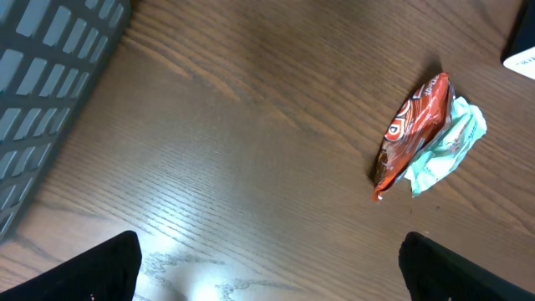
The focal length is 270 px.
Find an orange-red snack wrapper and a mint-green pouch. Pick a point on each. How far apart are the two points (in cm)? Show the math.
Orange-red snack wrapper: at (422, 118), depth ≈ 31.1 cm
Mint-green pouch: at (435, 161), depth ≈ 30.1 cm
Difference in the image plane ≈ 5.1 cm
Depth difference = 31.1 - 30.1 = 1.0 cm
Straight-line distance = sqrt(difference in the image plane^2 + depth difference^2) = sqrt(5.1^2 + 1.0^2) = 5.2 cm
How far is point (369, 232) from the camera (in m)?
0.344
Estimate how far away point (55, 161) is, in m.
0.294
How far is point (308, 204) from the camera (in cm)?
33.1
